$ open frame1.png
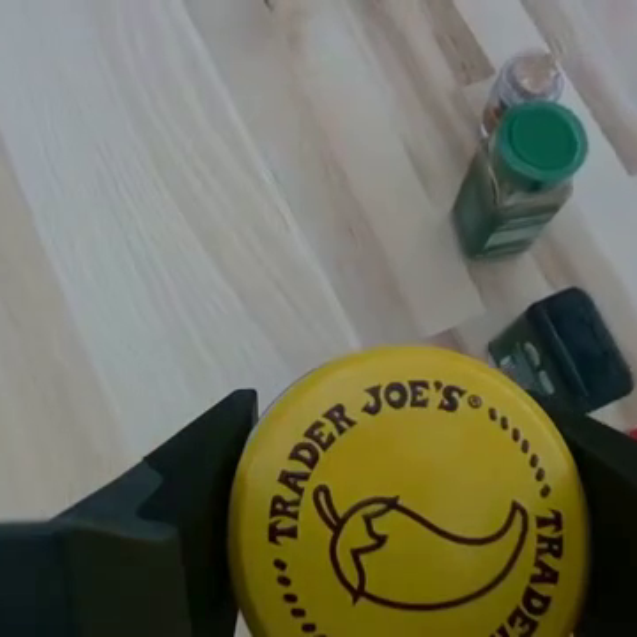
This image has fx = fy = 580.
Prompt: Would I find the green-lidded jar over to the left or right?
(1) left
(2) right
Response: (2)

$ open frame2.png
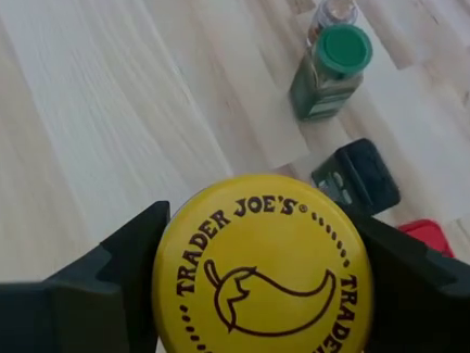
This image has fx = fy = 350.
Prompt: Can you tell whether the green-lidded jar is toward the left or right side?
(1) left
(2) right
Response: (2)

